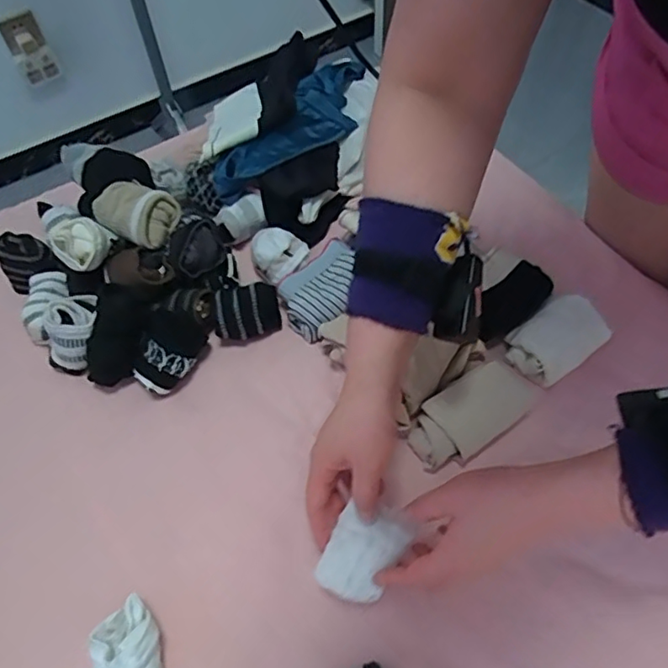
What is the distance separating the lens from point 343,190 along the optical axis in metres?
0.729

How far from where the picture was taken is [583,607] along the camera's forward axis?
0.493 metres

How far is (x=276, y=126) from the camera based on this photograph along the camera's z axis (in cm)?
71.8

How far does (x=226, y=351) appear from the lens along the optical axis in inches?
25.46

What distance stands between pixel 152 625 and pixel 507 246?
0.560 metres

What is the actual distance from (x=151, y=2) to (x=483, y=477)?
4.233 feet

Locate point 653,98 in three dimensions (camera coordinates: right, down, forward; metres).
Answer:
(0.311, -0.229, 0.560)

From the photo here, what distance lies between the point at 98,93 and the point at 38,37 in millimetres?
245

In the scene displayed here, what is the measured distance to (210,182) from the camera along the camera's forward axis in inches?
28.19

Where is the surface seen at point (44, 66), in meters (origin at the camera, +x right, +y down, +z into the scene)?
(-0.713, -0.659, 1.413)

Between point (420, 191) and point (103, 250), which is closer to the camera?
point (420, 191)

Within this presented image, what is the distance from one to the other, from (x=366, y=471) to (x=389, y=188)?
214 mm

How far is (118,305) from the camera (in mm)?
598

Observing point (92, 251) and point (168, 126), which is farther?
point (168, 126)

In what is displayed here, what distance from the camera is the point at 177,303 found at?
2.076 feet

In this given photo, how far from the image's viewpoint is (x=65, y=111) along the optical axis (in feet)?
5.055

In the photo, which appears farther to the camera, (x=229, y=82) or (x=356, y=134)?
(x=229, y=82)

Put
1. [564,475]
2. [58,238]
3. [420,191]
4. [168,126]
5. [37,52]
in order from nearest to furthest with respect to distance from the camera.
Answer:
[564,475], [420,191], [58,238], [37,52], [168,126]

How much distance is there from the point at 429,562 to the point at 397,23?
0.378m

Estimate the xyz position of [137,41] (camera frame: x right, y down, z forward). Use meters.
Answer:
(-0.572, -0.851, 1.671)

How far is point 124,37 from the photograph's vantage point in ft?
5.365

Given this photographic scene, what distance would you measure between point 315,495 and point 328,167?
16.46 inches

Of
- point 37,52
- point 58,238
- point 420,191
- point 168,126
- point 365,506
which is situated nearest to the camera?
point 420,191
